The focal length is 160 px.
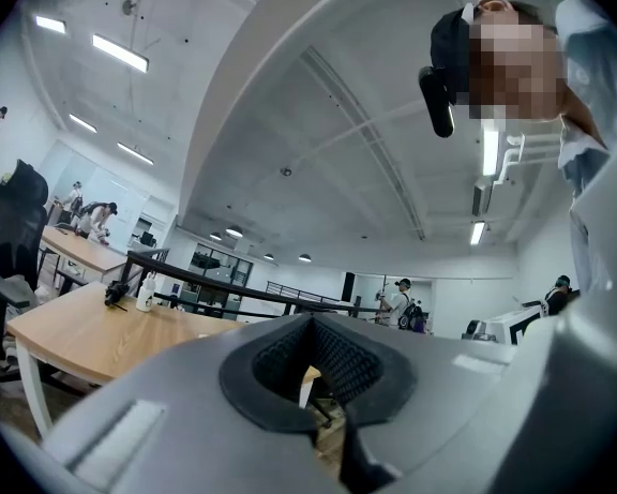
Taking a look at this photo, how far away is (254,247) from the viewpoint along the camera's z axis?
696.5 cm

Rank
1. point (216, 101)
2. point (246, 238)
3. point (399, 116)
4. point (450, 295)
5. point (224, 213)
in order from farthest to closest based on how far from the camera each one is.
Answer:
1. point (246, 238)
2. point (224, 213)
3. point (450, 295)
4. point (399, 116)
5. point (216, 101)

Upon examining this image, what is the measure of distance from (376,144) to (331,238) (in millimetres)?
4275

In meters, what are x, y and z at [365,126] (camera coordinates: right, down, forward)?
(0.828, -1.710, 1.877)

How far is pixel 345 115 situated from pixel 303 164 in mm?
1478

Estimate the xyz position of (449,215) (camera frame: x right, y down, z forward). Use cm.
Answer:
(356.8, -71.8, 326.2)

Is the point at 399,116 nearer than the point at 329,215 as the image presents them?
Yes

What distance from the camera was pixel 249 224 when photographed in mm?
6154

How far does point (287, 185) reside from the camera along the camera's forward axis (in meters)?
3.822

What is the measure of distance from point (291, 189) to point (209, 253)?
4.497 metres

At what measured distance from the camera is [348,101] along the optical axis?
1.566 meters

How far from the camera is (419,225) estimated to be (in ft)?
12.800

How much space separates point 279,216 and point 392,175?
376.8 centimetres

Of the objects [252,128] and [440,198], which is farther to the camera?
[440,198]

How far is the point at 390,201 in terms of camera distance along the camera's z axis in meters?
3.588

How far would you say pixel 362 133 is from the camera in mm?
1966

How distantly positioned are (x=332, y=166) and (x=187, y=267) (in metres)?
6.149

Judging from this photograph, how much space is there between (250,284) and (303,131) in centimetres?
590.9

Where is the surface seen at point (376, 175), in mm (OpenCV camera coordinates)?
(1387, -1443, 2930)

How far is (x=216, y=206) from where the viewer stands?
537.1cm

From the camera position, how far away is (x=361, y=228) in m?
5.101

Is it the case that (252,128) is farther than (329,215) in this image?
No

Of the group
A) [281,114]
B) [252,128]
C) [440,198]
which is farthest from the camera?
[440,198]
